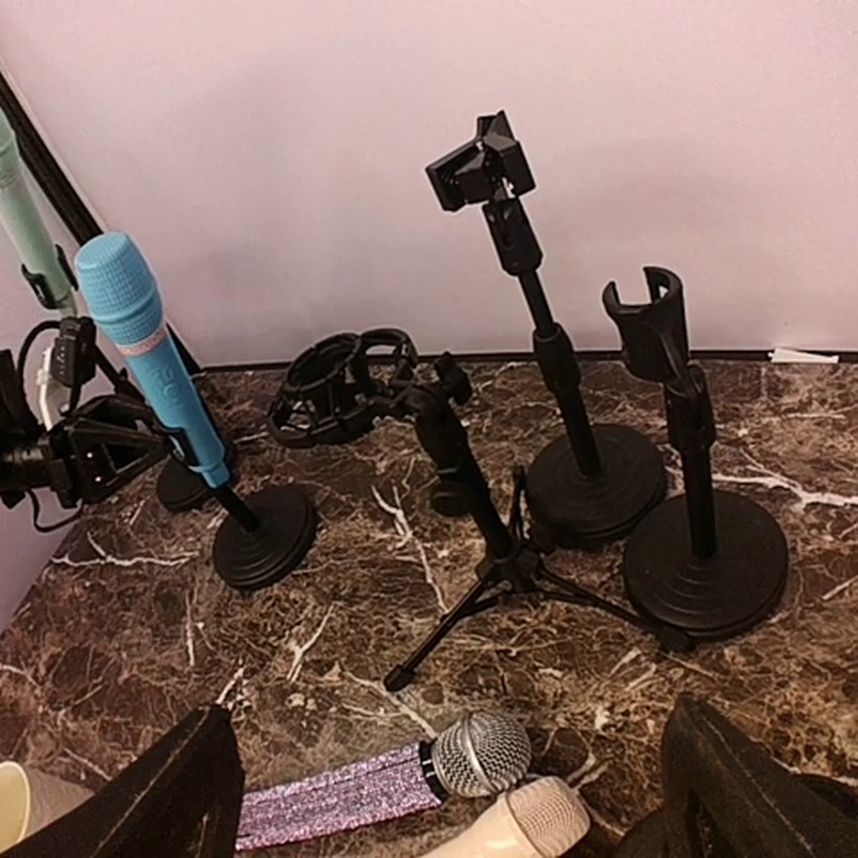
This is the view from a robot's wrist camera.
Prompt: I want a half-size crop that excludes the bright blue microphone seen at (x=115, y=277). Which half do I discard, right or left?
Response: left

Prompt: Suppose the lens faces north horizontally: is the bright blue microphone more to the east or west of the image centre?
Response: west

